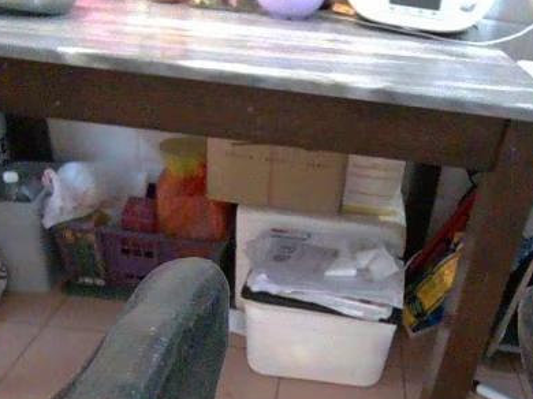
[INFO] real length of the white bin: 29 centimeters
